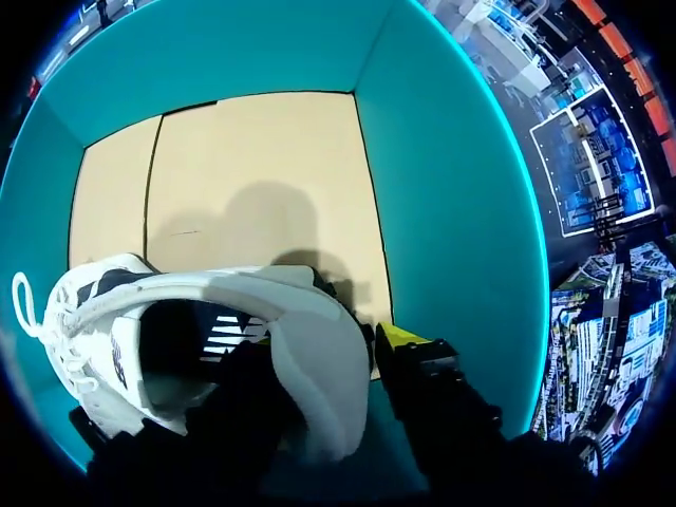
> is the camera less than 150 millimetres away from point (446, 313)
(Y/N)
Y
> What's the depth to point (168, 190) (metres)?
0.149 metres
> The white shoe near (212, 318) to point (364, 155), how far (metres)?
0.181 metres
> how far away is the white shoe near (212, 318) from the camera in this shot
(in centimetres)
10.3 centimetres
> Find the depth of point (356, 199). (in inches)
7.5 inches
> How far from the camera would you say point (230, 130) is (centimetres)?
16.9 centimetres
